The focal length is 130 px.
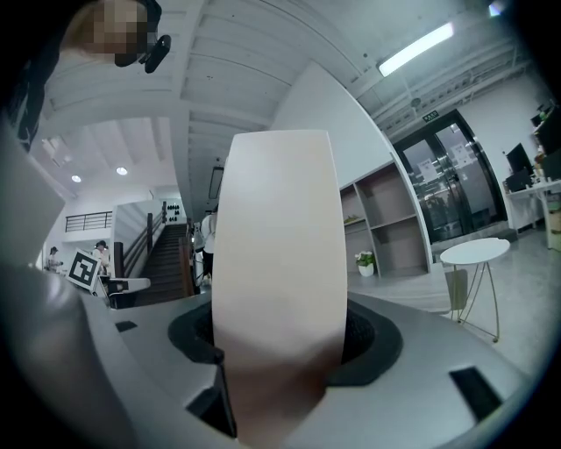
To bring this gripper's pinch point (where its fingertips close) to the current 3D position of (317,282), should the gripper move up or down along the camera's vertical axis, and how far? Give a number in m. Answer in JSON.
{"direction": "up", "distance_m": 0.022}

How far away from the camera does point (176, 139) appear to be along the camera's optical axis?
1.379 m

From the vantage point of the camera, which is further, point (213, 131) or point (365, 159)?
point (213, 131)

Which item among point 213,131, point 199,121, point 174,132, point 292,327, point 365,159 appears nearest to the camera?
point 292,327

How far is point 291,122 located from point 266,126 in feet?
2.197

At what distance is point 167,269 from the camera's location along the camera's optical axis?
8.616 ft

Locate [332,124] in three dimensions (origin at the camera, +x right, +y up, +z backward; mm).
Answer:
(412, 804, -890)

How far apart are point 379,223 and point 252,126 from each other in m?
2.157

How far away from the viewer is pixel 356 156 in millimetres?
780

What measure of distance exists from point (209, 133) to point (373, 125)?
7.068 ft

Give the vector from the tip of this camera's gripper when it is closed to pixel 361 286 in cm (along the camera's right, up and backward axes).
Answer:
(41.0, -26.0, -47.0)

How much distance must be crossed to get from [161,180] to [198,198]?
354.9cm

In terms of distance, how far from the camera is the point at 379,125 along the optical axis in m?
1.901

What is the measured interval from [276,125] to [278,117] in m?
0.114

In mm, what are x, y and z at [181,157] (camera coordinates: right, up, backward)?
(-1630, 1084, -1715)

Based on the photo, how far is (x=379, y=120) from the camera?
1693 millimetres

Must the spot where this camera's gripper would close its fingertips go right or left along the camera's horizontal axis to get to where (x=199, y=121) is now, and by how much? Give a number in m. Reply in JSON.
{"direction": "left", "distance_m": 1.158}

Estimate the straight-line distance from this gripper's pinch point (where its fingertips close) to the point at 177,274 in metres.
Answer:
3.627

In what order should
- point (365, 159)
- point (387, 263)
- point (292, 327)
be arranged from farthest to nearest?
point (365, 159) → point (387, 263) → point (292, 327)

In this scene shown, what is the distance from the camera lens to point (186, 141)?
148.8 cm

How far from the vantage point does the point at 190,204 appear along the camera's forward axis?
339.8 cm

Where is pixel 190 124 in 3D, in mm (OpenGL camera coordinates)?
(-1301, 1421, -1413)

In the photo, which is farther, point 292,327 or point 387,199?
point 387,199

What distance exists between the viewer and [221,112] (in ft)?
4.077

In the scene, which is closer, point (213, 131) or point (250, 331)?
point (250, 331)

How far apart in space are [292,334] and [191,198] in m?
4.244

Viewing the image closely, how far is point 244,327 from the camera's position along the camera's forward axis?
0.062 meters
